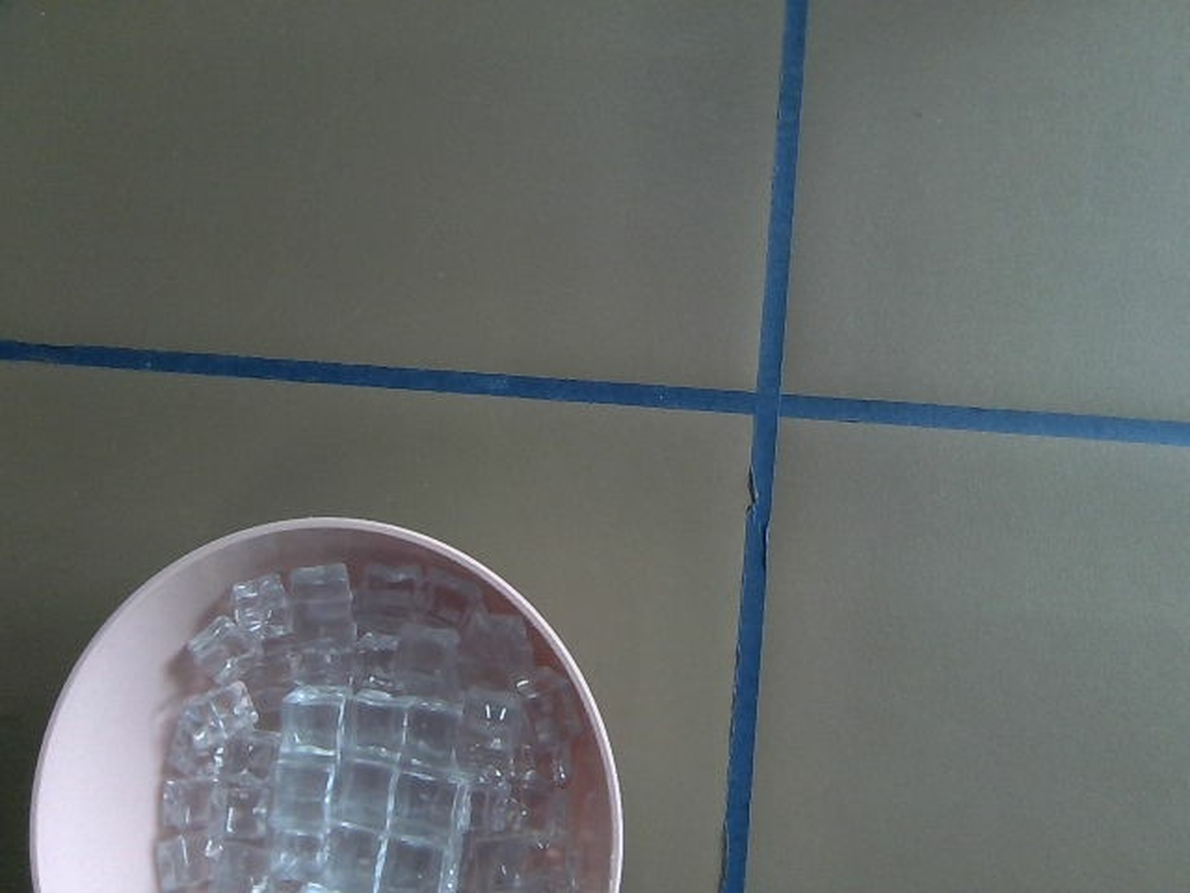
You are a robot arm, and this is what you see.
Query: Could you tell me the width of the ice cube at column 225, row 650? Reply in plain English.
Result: I'd estimate 0.9 inches.
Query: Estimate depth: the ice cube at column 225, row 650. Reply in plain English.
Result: Around 13.3 inches.
